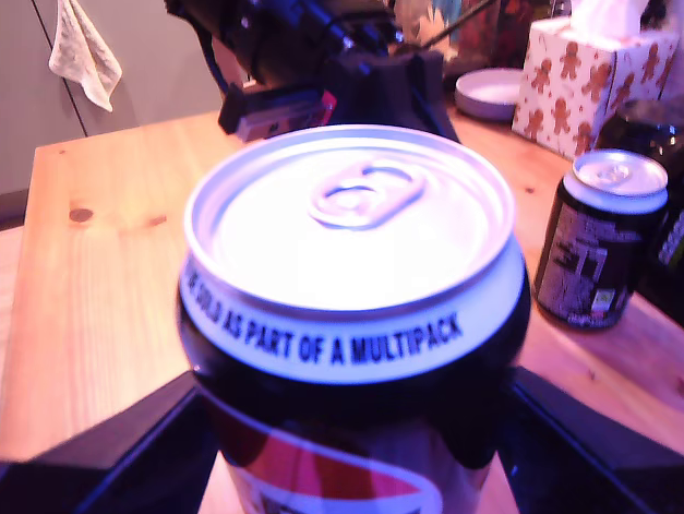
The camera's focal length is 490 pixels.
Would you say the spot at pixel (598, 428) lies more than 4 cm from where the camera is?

Yep

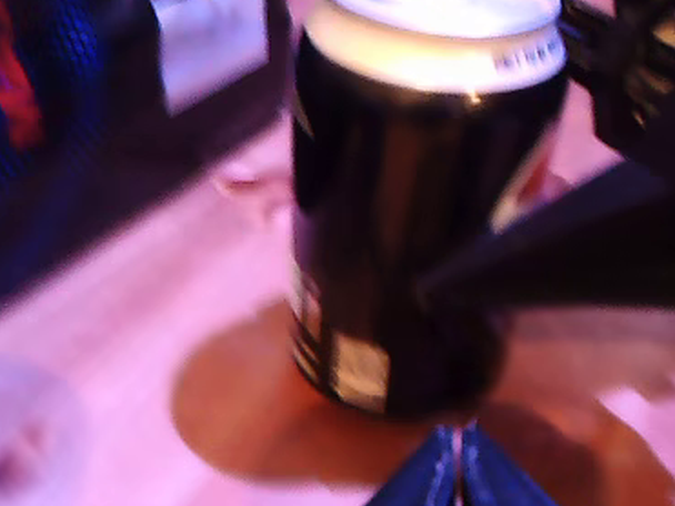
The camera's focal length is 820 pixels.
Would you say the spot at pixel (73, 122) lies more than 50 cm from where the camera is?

Nope

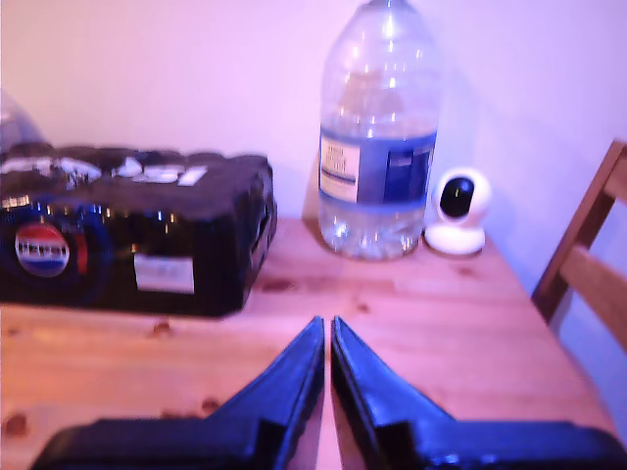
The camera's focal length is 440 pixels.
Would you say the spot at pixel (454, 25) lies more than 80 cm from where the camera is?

Nope

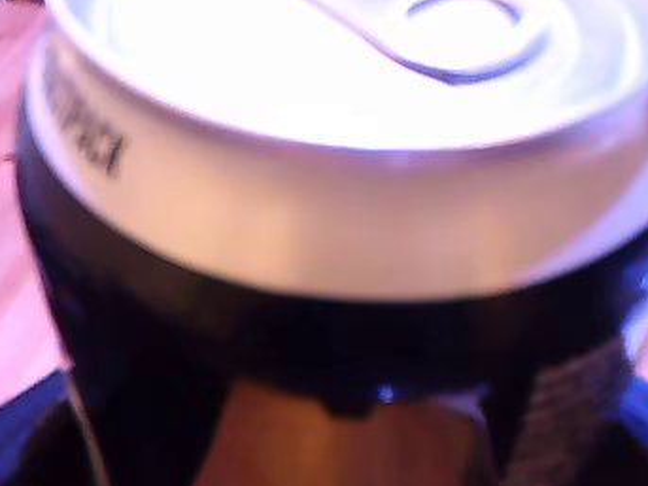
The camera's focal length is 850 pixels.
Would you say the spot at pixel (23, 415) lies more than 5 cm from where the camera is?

Yep

